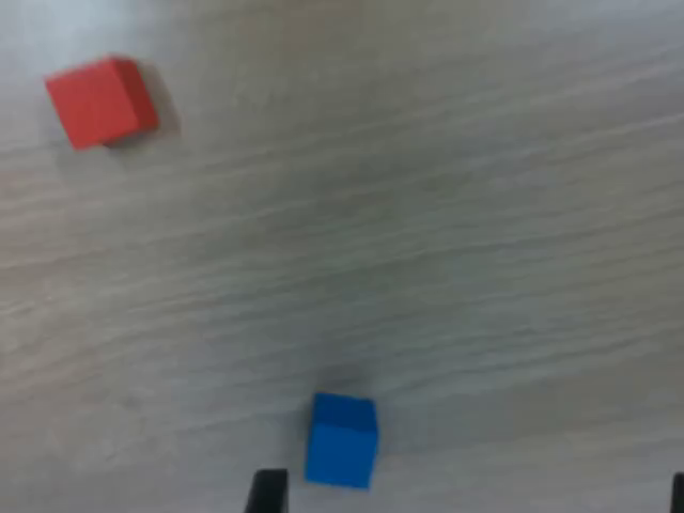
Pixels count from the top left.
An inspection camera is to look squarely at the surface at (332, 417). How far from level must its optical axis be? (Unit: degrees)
1°.
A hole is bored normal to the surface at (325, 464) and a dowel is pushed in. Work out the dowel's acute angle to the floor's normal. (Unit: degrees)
4°.
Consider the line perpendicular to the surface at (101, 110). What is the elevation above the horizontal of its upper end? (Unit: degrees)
89°.
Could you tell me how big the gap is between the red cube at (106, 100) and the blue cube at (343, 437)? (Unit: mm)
121 mm.
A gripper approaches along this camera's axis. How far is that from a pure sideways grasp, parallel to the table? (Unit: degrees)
77°.
